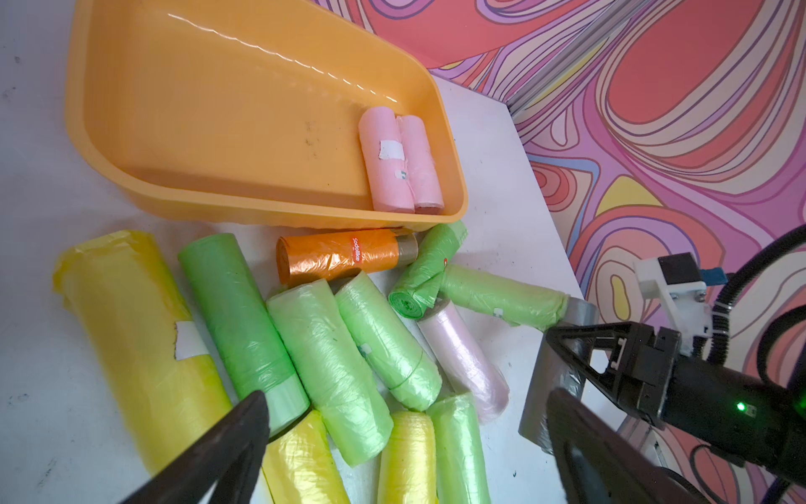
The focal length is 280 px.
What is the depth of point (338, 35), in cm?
35.3
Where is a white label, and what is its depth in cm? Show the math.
Pixel: (191, 347)
Endpoints: (184, 321), (192, 356)
Size in pixels = √((192 - 184)² + (356 - 321)²) = 36 px
Real size ≈ 2.3 cm
Depth = focal length × real size / size in pixels = 280 × 2.3 / 36 = 17.9 cm
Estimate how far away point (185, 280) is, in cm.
22.5
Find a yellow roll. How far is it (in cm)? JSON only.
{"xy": [303, 476], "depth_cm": 19.5}
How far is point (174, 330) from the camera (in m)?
0.181
